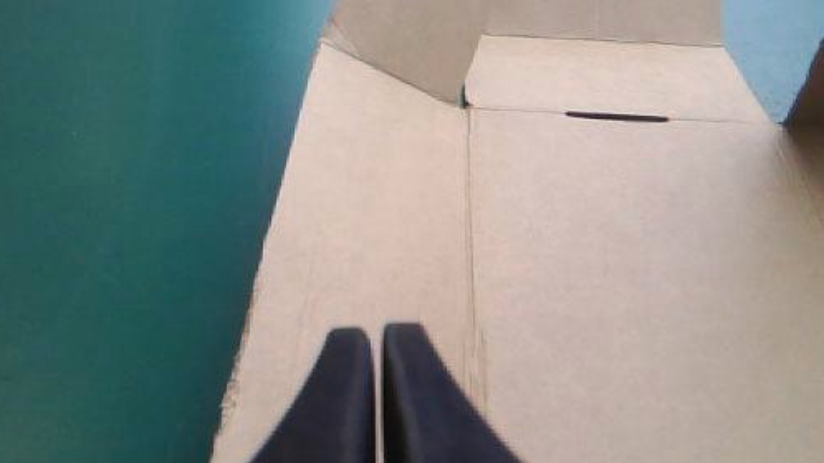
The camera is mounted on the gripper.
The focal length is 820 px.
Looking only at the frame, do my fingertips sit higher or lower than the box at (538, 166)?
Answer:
In the frame, the fingertips appear lower than the box at (538, 166).
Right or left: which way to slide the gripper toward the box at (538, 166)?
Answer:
Pretty sure it's right.
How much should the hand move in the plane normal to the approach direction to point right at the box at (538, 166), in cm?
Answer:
Move 8.2 cm right and 6.4 cm down.
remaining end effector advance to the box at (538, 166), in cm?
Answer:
Roughly 26.5 cm ahead of the tips.
